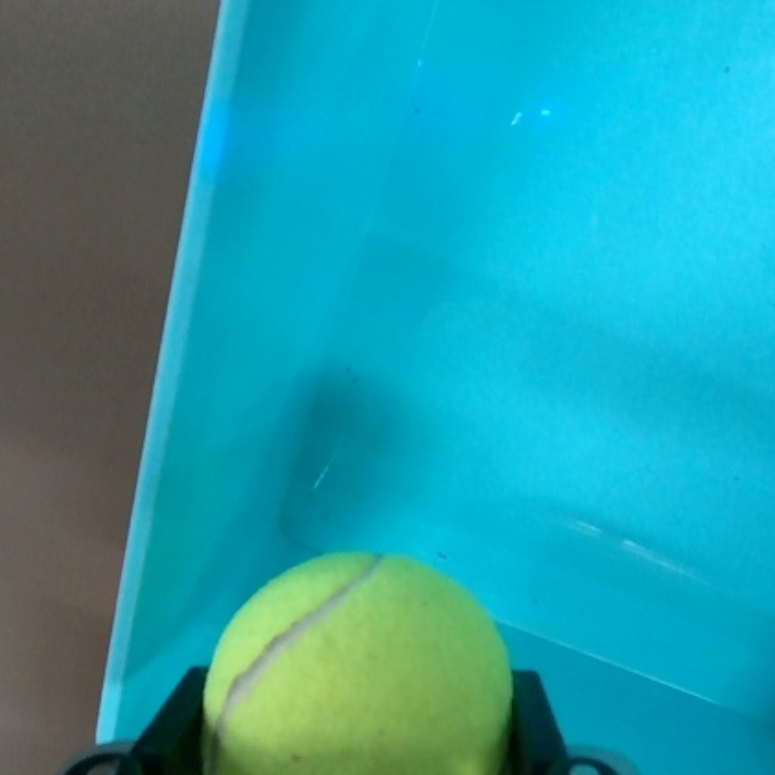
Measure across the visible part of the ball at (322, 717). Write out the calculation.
Real span ≈ 5.6 cm
Endpoints: (205, 717), (510, 717)
Span in pixels = 510 − 205 = 305 px
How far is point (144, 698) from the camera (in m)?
0.184
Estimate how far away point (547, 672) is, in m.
0.254
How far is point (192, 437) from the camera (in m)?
0.142
